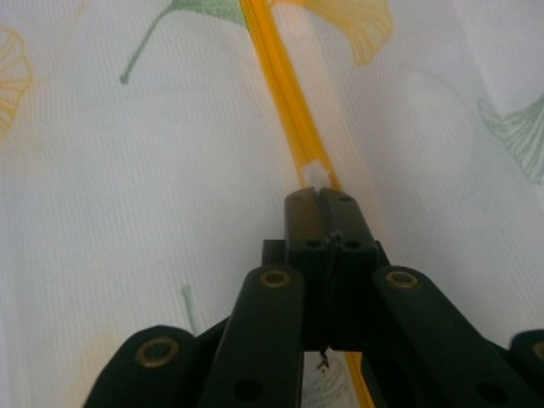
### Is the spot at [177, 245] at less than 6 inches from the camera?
yep

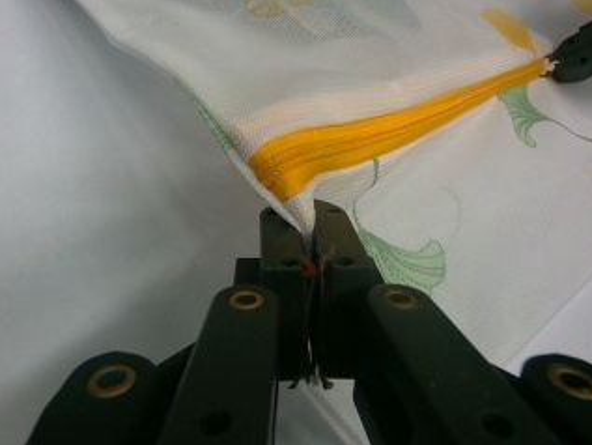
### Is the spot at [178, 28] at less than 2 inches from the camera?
nope

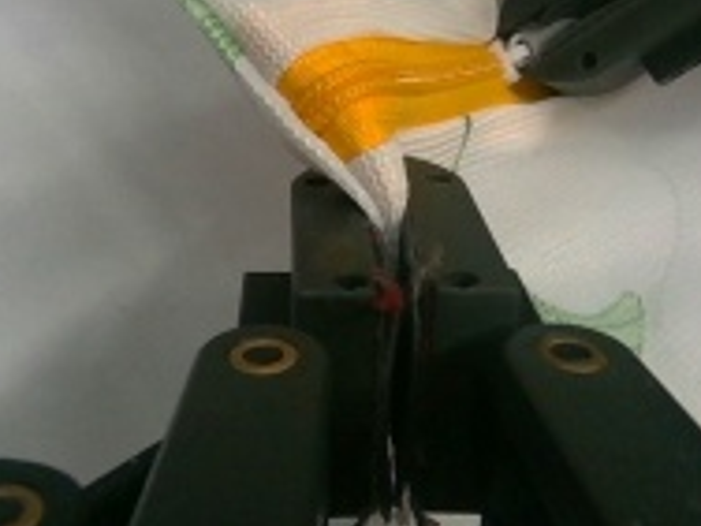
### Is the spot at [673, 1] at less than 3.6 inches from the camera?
nope

